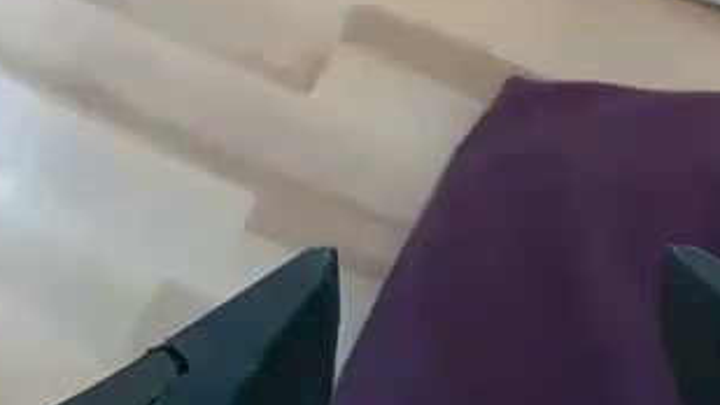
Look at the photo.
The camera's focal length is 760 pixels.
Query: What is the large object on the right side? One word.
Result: Cloth
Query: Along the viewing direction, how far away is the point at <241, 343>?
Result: 3.0 inches
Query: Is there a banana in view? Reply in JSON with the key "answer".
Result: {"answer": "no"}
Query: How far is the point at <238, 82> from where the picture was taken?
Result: 12.2 inches
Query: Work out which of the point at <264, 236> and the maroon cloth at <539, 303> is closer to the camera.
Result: The maroon cloth at <539, 303>
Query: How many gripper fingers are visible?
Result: Two fingers
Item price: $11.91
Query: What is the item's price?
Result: The item's price is $11.91.
